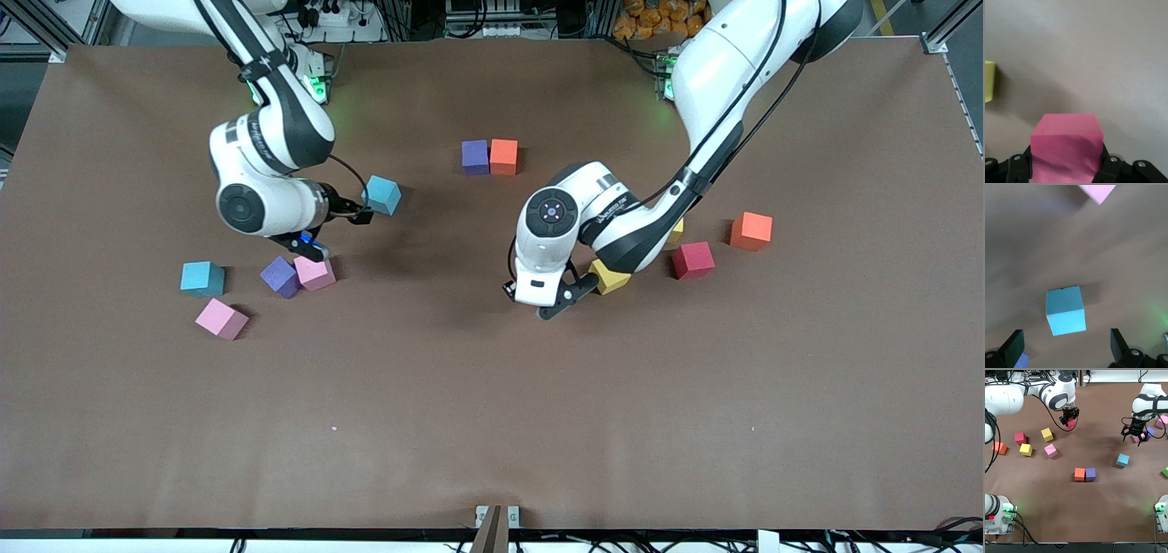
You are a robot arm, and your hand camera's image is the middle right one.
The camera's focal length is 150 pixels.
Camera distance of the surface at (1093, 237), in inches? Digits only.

8.9

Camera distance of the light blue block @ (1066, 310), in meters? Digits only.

0.235

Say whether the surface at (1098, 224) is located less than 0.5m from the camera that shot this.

Yep

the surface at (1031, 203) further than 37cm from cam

Nope

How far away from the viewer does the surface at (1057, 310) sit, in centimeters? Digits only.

23.7

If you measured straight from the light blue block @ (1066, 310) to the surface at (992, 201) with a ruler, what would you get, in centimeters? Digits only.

18.1

